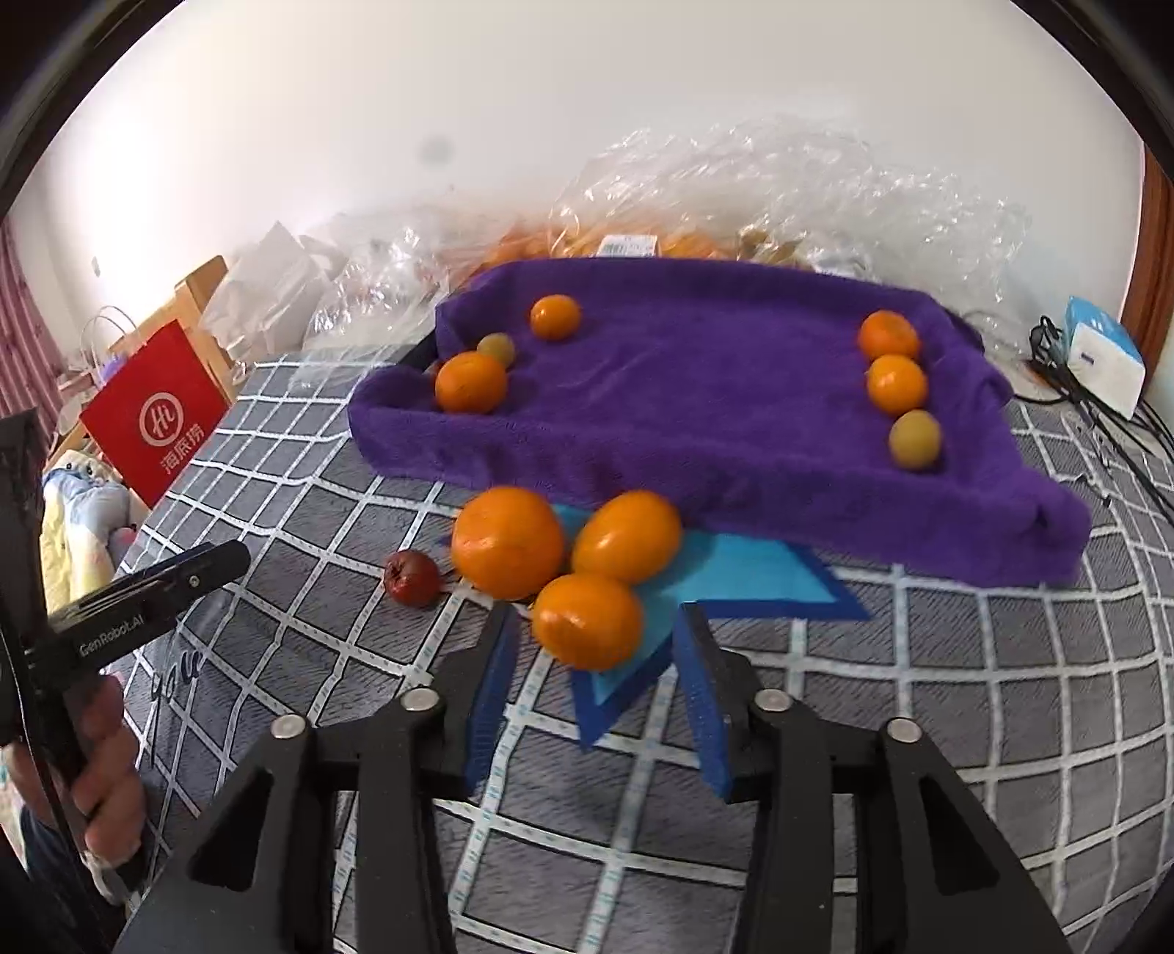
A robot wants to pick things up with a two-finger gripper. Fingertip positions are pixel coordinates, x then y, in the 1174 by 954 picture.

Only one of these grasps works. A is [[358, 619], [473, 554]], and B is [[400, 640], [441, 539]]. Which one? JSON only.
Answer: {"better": "B", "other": "blocked"}

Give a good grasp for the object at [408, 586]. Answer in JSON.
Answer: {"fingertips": [[415, 649], [415, 535]]}

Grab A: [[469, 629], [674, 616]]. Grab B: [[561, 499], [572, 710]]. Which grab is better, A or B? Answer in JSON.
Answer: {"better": "A", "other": "blocked"}

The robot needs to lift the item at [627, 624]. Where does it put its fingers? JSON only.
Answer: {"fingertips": [[445, 574], [666, 613]]}

